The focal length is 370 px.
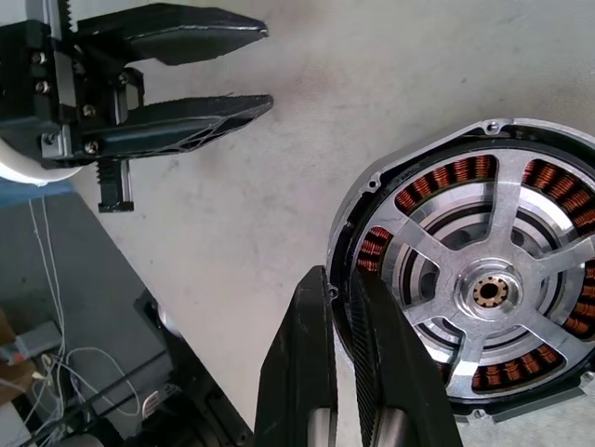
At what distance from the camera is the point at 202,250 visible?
0.231 metres

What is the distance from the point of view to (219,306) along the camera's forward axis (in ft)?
0.766

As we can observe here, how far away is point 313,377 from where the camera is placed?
0.063 m

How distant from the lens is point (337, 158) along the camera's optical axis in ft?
0.561

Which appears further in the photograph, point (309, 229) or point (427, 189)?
point (309, 229)

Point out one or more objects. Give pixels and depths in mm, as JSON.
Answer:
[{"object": "motor housing", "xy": [373, 247], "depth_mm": 99}, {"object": "spoked rotor", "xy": [488, 291], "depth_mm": 93}, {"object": "table", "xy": [297, 148], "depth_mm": 180}]

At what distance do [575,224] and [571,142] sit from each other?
0.84 inches

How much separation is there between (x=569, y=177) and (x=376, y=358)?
67 mm

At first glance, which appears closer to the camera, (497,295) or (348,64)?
(497,295)

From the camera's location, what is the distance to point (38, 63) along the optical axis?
0.126m

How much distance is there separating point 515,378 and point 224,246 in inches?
6.35

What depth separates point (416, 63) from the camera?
146 mm

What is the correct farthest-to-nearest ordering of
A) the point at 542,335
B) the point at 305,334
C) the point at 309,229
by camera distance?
the point at 309,229 > the point at 542,335 > the point at 305,334

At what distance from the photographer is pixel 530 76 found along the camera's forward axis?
0.415ft

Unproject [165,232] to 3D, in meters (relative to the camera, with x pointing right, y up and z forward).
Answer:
(-0.086, -0.007, 0.244)

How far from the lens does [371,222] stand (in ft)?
0.311

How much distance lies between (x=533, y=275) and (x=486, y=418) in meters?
0.038

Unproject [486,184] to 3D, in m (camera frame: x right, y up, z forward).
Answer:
(0.048, 0.009, 0.092)
